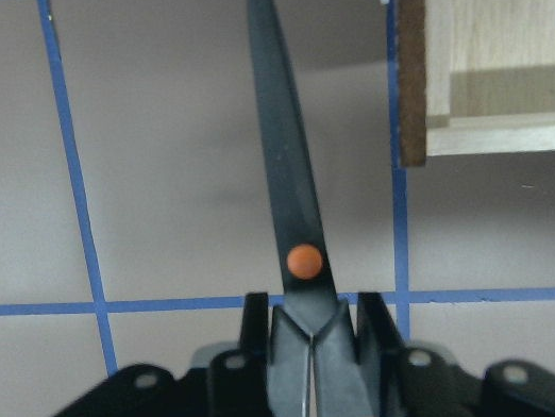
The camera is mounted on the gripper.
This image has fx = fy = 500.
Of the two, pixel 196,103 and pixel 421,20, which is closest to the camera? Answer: Going with pixel 421,20.
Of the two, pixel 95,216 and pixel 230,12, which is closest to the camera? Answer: Going with pixel 230,12.
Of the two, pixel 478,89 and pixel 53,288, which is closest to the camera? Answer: Going with pixel 478,89.
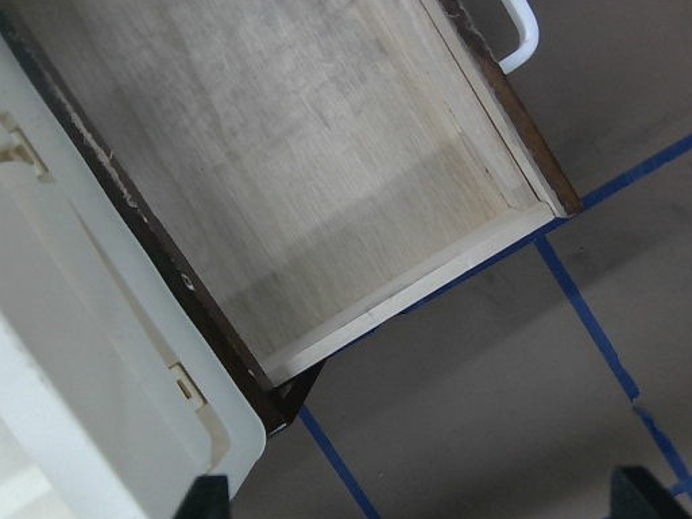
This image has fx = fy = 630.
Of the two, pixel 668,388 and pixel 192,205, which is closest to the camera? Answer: Going with pixel 192,205.
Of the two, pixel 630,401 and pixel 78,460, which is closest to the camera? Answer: Going with pixel 78,460.
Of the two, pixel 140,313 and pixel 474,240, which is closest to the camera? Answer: Going with pixel 140,313.
